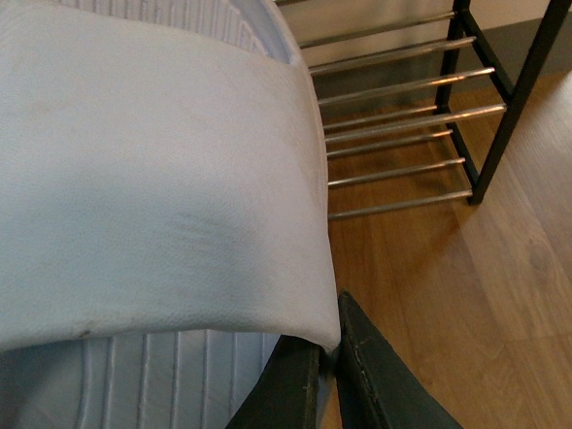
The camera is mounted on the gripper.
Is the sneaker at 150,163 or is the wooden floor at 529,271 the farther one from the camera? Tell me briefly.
The farther one is the wooden floor.
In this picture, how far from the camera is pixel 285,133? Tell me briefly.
It's roughly 0.088 metres from the lens.
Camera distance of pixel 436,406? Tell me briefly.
Around 0.062 metres.
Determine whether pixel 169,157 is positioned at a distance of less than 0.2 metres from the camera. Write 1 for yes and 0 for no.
1
